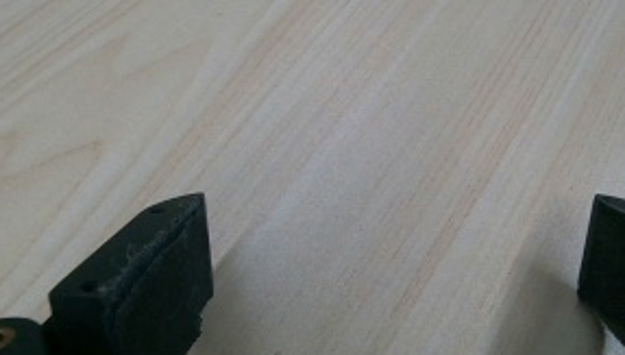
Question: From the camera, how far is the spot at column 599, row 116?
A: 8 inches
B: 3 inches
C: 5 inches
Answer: C

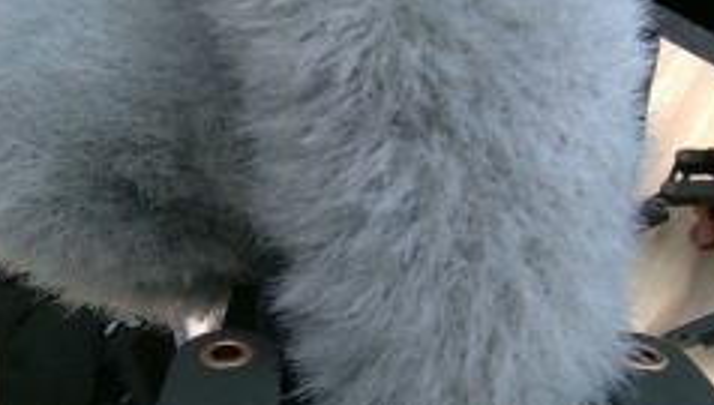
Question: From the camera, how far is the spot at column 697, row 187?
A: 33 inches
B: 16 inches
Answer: B

